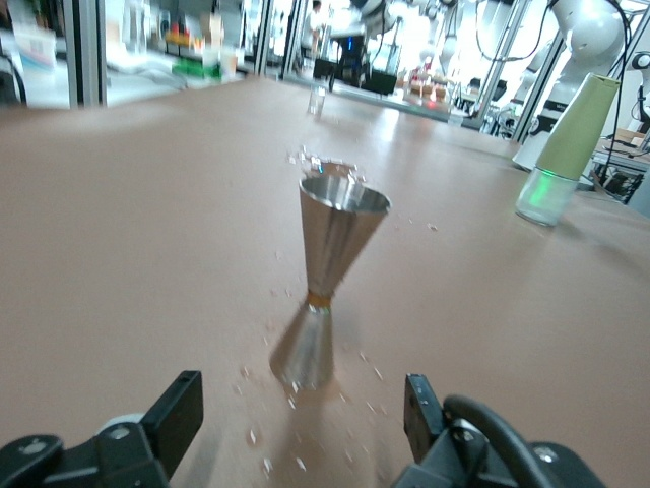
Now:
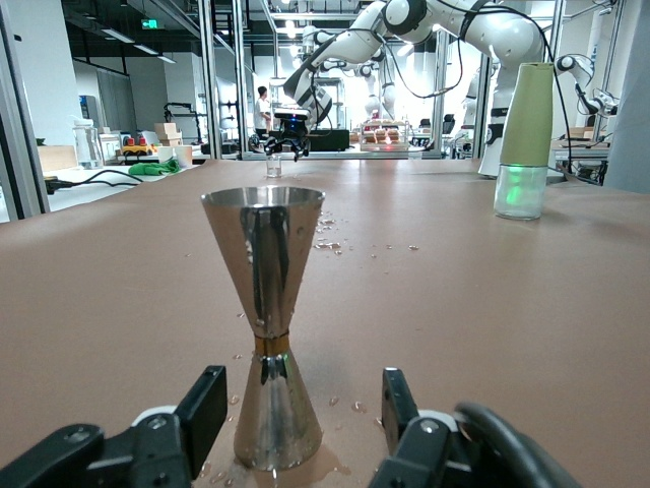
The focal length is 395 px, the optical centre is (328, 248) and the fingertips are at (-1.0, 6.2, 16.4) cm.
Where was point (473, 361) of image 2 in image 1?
[460, 345]
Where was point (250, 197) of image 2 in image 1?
[332, 189]
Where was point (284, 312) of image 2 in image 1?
[335, 279]
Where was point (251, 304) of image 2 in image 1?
[319, 272]
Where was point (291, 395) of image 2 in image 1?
[323, 340]
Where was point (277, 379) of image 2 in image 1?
[315, 325]
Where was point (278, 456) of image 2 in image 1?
[303, 379]
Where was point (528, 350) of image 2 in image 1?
[506, 347]
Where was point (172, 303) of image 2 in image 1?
[217, 230]
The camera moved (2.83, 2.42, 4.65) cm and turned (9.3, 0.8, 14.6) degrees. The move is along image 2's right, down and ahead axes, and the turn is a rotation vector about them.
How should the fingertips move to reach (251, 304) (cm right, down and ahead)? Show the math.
Match in image 1: (319, 272)
Lens distortion: small
Without the rotation = (319, 272) rotated by (-9.3, -0.8, -14.6) degrees = (328, 339)
Disparity in x = 328 − 251 = 77 px
Pixels from centre = 328 − 328 = 0 px
Depth = (focal length × move right − pixels from centre × move ahead) ÷ disparity = (395 × 2.83 − 0 × 4.65) ÷ 77 = (1117.85 − 0) ÷ 77 = 1117.85 ÷ 77 = 14.5 cm
Right of the camera = (x − centre x) × depth ÷ focal length = (251 − 328) × 14.5 ÷ 395 = -2.8 cm
Down from the camera = (y − centre y) × depth ÷ focal length = (304 − 248) × 14.5 ÷ 395 = 2.1 cm
Offset = (right, down, depth) − fingertips = (-2.8, 2.1, 14.5) − (-1.0, 6.2, 16.4) = (-1.8, -4.1, -1.9) cm
Is that point where the fingertips would close? no
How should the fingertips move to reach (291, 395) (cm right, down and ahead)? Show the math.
Match in image 1: (323, 340)
Lens distortion: small
Without the rotation = (323, 340) rotated by (-9.3, -0.8, -14.6) degrees = (350, 409)
Disparity in x = 350 − 291 = 59 px
Pixels from centre = 350 − 328 = 22 px
Depth = (focal length × move right − pixels from centre × move ahead) ÷ disparity = (395 × 2.83 − 22 × 4.65) ÷ 59 = (1117.85 − 102.3) ÷ 59 = 1015.55 ÷ 59 = 17.2 cm
Right of the camera = (x − centre x) × depth ÷ focal length = (291 − 328) × 17.2 ÷ 395 = -1.6 cm
Down from the camera = (y − centre y) × depth ÷ focal length = (395 − 248) × 17.2 ÷ 395 = 6.4 cm
Offset = (right, down, depth) − fingertips = (-1.6, 6.4, 17.2) − (-1.0, 6.2, 16.4) = (-0.6, 0.2, 0.8) cm
Is that point where the fingertips would close? maybe
